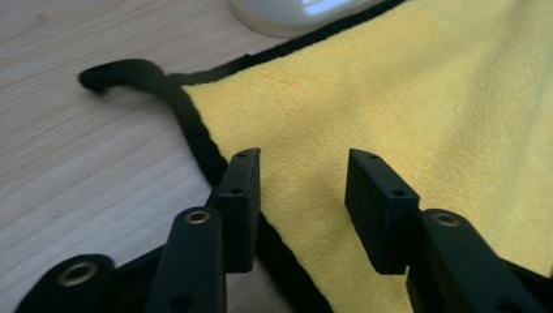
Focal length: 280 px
Query: Compute the depth of the spot at [440, 150] in camera coordinates. [cm]
Result: 13cm
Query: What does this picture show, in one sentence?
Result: It shows an open dark gripper above a soft yellow cloth with dark trim on a light wood-grain surface.
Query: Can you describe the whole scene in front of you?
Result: A yellow, fluffy-looking cloth with a dark edge lies on a pale surface with a wood-grain look, and a dark loop sticks out from one corner. Part of a smooth, whitish object is visible at the top of the view. Two dark gripper fingers reach in from the bottom, with an open gap between them.
Query: Could you check if the spot at [455, 129] is closer to the camera than 20cm?
Result: yes
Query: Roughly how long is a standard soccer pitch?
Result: About 105 metres
Query: Camera distance of the black hem at [201, 140]? [cm]
Result: 12cm
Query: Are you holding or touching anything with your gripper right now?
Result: My gripper is open and doesn't appear to be holding anything.
